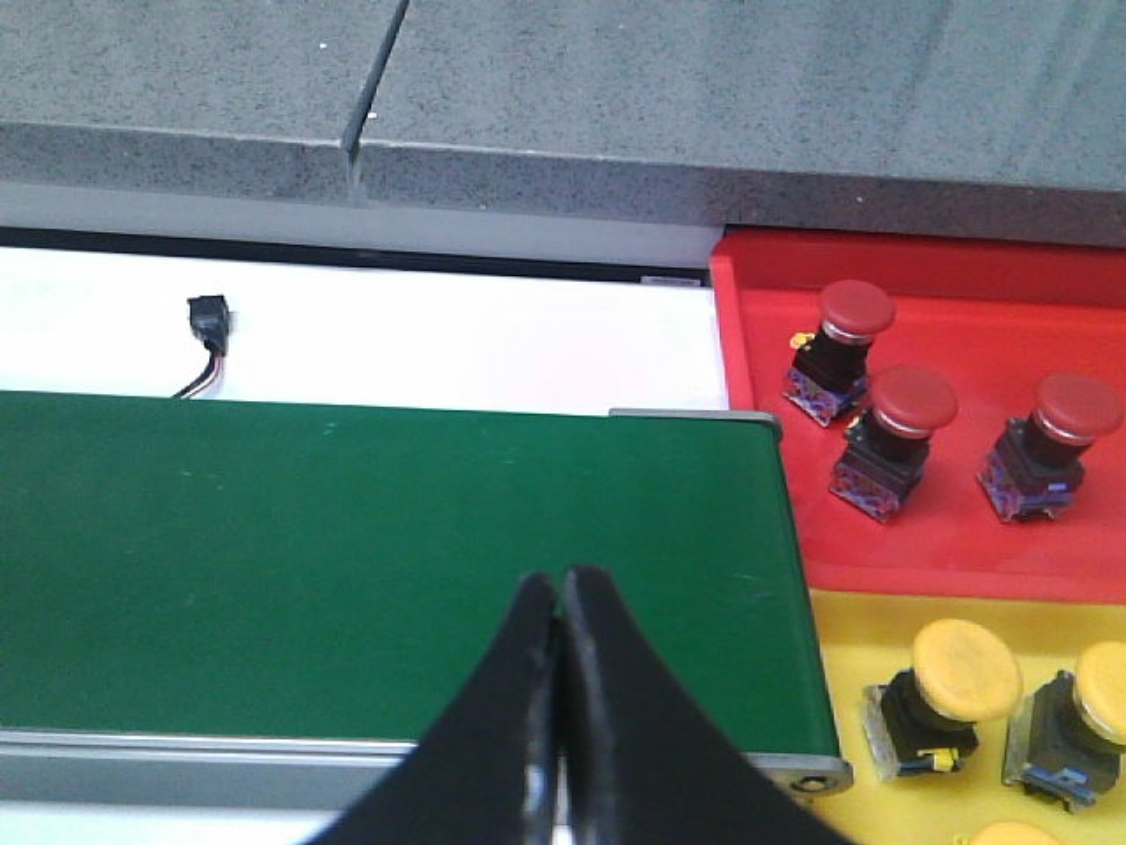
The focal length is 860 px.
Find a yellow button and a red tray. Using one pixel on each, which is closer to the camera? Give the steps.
Yellow button: pixel (968, 673), depth ~ 30.5 cm
Red tray: pixel (994, 315), depth ~ 54.4 cm
Compare the depths: 30.5 < 54.4
Closer: yellow button
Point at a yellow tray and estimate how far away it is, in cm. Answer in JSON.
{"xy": [866, 632], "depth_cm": 38.9}
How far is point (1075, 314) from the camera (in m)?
0.547
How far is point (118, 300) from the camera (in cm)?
52.9
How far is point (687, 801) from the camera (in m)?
0.065
